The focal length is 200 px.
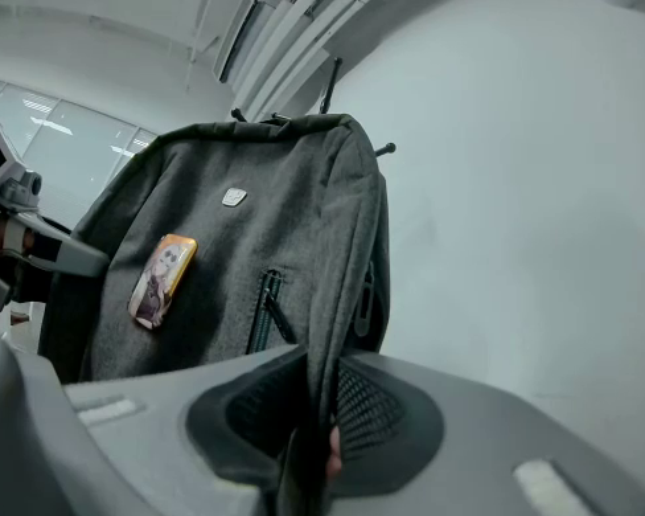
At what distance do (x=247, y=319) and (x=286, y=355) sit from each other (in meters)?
0.047

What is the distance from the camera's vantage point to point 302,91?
61.45 inches

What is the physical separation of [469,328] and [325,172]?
366 millimetres

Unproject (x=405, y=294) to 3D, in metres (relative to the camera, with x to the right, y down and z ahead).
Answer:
(0.187, 0.083, 0.431)

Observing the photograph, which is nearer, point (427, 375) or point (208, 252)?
point (427, 375)

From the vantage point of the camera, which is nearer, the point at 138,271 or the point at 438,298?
the point at 138,271

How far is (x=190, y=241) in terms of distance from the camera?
140 mm

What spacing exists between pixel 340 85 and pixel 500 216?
57.28 inches

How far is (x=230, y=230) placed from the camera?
0.149 metres

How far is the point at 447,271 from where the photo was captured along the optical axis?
369 millimetres

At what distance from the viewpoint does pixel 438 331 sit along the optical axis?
13.78 inches

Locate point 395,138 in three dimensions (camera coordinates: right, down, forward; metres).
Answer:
(0.250, -0.404, 0.588)

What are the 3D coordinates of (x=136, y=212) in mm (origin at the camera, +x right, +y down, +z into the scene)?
(-186, -43, 153)

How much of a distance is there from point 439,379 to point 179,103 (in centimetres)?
285.4

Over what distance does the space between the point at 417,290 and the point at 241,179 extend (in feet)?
1.311

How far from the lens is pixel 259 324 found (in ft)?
0.410

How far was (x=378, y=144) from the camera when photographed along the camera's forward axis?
2.137 ft

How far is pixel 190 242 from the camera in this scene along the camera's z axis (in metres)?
0.139

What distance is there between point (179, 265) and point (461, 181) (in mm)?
528

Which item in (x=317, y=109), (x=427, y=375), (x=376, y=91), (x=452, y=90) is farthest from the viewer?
(x=317, y=109)

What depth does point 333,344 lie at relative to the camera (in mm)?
93

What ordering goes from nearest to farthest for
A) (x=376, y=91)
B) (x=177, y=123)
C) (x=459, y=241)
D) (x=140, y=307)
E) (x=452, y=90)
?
(x=140, y=307)
(x=459, y=241)
(x=452, y=90)
(x=376, y=91)
(x=177, y=123)

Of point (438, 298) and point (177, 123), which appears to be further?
point (177, 123)
